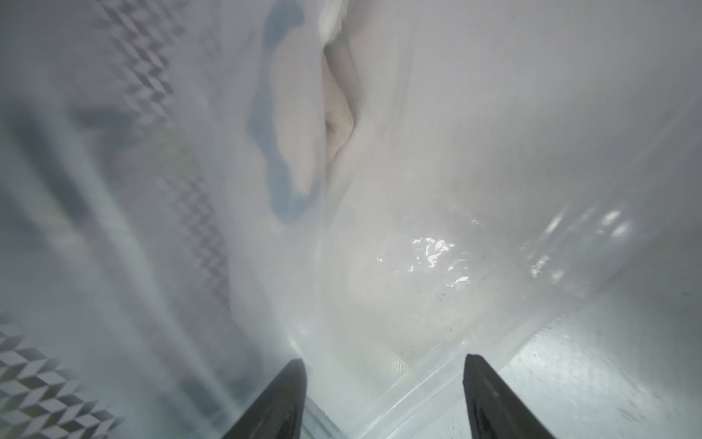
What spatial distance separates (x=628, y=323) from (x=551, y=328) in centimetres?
2.6

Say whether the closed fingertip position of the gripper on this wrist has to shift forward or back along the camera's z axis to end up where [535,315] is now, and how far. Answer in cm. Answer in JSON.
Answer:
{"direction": "forward", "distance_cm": 2.8}

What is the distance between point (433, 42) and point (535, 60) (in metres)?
0.062

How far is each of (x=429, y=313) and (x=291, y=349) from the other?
0.667 feet

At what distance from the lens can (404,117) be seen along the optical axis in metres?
0.174

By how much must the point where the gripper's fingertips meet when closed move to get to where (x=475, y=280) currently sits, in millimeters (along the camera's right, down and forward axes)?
(67, -19, 48)

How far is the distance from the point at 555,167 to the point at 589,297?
0.056 m

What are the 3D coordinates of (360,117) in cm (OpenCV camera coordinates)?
(0.8, -8.0, 20.4)

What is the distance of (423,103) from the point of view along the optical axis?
0.536 ft

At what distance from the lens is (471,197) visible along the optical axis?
14.3 cm

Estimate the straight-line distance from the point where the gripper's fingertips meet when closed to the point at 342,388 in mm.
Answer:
169

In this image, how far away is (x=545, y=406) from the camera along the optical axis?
4.74 inches

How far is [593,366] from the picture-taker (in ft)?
0.353

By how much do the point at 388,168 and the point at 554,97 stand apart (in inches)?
3.89

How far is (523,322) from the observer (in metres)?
0.126

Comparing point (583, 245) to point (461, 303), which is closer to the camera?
point (583, 245)

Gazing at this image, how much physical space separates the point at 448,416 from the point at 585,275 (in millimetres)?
114

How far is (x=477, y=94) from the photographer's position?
0.139m

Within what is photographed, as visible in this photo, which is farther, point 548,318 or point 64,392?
point 64,392

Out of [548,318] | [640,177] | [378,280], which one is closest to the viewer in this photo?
[640,177]

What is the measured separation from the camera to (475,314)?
0.143m

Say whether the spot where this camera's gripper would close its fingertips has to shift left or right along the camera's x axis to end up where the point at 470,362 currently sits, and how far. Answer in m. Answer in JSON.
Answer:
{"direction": "right", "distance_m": 0.036}

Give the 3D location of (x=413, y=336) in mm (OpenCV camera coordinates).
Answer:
(44, 76, 173)

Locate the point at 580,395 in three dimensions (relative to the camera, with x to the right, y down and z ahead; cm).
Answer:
(10.3, 7.4, 11.1)

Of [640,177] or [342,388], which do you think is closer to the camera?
[640,177]

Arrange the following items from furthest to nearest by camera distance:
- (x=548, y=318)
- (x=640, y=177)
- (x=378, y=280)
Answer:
(x=378, y=280), (x=548, y=318), (x=640, y=177)

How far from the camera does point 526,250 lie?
12.4 cm
